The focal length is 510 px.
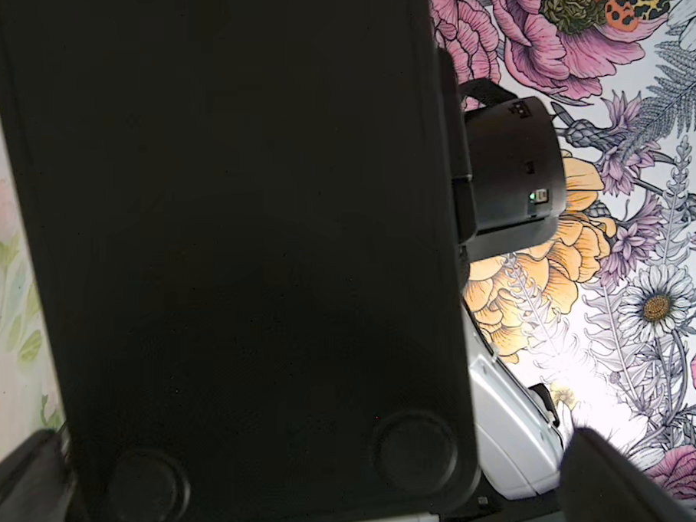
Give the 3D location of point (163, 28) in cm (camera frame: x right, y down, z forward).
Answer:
(-2.7, -3.1, 6.9)

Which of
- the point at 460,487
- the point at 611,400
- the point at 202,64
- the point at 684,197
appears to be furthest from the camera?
the point at 611,400

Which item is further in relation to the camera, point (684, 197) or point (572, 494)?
point (684, 197)

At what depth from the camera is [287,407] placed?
3.51 inches

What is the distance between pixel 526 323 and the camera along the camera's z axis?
84.4 cm

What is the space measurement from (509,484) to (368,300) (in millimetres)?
376

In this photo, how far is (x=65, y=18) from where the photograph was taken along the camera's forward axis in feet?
0.222

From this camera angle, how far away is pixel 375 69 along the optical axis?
73 mm

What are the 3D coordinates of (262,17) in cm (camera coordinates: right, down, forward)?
(-1.2, -3.3, 6.9)

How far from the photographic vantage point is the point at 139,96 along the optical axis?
2.83 inches

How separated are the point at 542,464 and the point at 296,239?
0.382 metres

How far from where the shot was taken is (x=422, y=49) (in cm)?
7.3

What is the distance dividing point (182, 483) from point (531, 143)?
0.202 meters

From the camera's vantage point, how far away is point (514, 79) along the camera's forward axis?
73.1cm

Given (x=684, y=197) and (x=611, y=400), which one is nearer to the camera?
(x=684, y=197)

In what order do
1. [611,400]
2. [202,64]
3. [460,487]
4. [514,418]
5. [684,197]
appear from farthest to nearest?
[611,400] > [684,197] > [514,418] > [460,487] > [202,64]

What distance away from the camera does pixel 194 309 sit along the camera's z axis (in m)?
0.083

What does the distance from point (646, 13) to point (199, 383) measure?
856mm

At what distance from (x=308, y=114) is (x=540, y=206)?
19.5 centimetres

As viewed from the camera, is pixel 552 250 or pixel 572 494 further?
pixel 552 250

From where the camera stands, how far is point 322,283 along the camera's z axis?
8.2cm

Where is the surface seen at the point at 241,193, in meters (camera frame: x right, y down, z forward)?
(-0.016, -0.010, 0.077)

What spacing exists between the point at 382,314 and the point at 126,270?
0.041 metres
